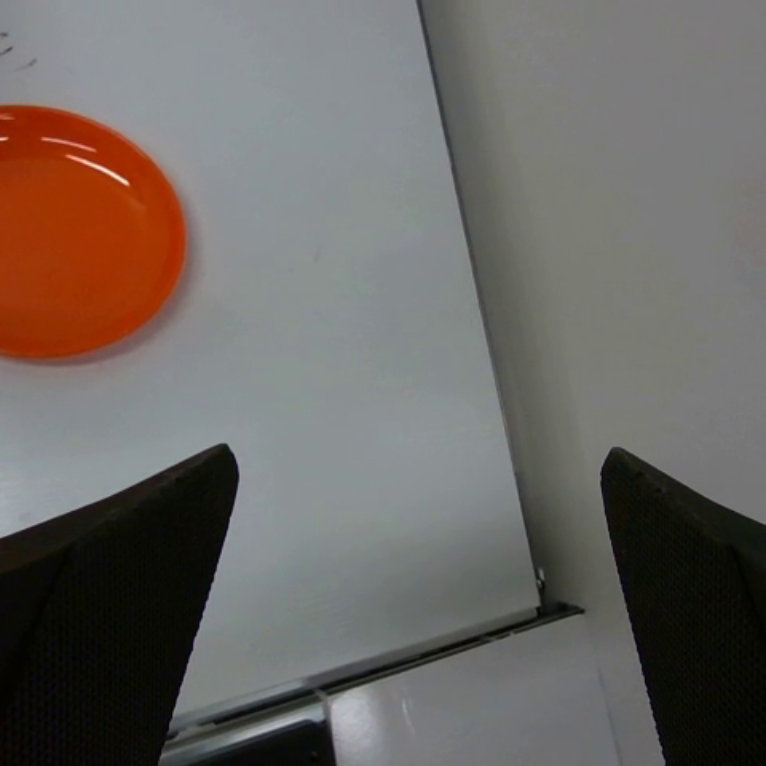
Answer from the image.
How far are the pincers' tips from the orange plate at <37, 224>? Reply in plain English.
Roughly 32.3cm.
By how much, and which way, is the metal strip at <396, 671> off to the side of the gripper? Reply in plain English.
Close to 2.2cm left.
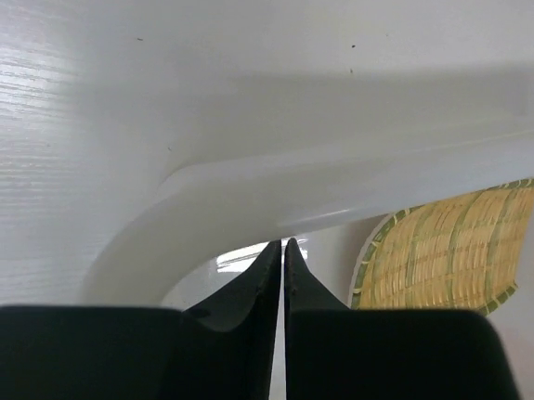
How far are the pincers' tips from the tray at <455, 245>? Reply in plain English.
Roughly 22.3cm.
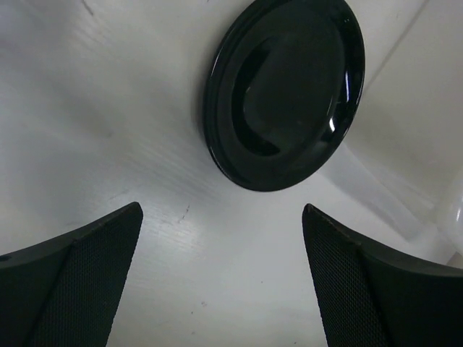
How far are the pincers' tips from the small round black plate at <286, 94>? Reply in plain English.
Roughly 10.7cm.
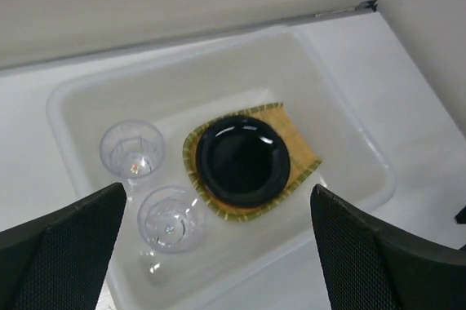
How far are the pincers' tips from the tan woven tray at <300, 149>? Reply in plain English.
Roughly 40.8cm.
